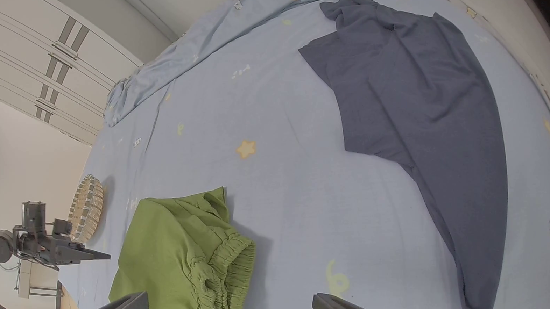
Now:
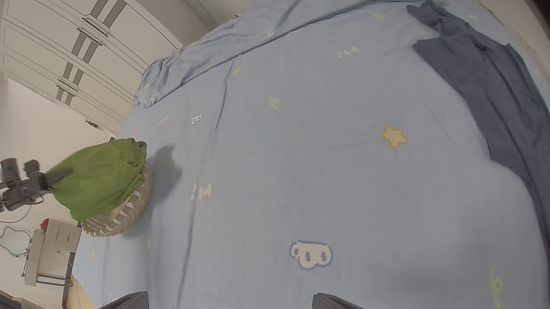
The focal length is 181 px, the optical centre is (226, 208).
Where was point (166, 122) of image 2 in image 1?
[120, 143]
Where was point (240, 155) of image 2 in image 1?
[154, 174]
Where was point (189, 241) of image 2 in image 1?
[123, 241]
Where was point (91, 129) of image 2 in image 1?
[71, 143]
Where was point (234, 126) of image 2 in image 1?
[155, 150]
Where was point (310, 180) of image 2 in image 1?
[185, 192]
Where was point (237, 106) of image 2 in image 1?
[160, 131]
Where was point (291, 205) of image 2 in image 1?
hidden
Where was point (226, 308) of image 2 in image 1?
hidden
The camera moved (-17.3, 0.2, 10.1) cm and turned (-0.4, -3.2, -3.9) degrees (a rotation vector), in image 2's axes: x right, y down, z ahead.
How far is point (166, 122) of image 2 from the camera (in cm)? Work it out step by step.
Same point in image 1: (120, 143)
Lens distortion: too large to triangulate
Depth by eye ≈ 59.5 cm
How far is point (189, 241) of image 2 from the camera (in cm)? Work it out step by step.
Same point in image 1: (123, 241)
Lens distortion: too large to triangulate
Depth by eye ≈ 33.3 cm
